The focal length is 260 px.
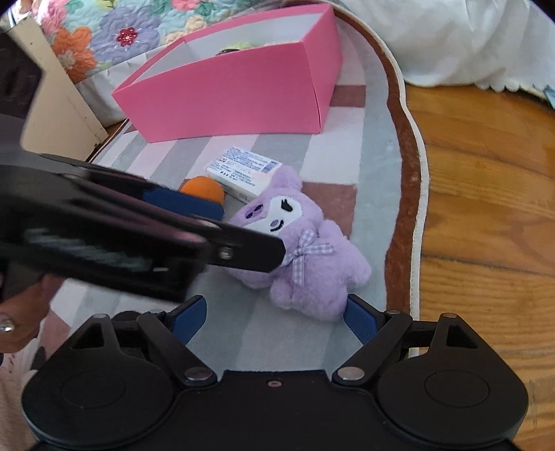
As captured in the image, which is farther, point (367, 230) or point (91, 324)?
point (367, 230)

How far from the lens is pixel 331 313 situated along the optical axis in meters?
0.14

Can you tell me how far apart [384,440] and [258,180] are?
0.20 meters

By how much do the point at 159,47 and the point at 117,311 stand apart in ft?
1.66

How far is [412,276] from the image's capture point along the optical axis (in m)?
0.16

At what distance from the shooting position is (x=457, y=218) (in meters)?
0.18

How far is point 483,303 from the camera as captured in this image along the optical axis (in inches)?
5.34

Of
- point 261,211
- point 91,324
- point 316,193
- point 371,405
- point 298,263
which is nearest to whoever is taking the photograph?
point 371,405

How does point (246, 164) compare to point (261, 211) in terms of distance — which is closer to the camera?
point (261, 211)

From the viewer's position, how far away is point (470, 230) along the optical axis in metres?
0.17

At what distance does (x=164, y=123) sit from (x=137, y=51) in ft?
0.92

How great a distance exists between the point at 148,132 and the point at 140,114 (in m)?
0.04

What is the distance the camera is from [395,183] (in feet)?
0.67

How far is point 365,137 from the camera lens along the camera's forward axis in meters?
0.24

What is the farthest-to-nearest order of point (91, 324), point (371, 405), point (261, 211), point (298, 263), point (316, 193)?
1. point (316, 193)
2. point (261, 211)
3. point (298, 263)
4. point (91, 324)
5. point (371, 405)

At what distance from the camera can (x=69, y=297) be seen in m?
0.23

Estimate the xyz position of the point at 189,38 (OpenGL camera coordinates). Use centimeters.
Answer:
(-15.6, 37.2, -34.8)

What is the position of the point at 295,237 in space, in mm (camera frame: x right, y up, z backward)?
(13, 2, -155)

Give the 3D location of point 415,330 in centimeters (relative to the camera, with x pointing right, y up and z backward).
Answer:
(5.1, -3.3, -8.0)

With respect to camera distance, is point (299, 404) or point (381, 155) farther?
point (381, 155)

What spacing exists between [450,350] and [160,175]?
12.86 inches

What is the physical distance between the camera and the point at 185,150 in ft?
1.01

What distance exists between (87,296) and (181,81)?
0.26 m
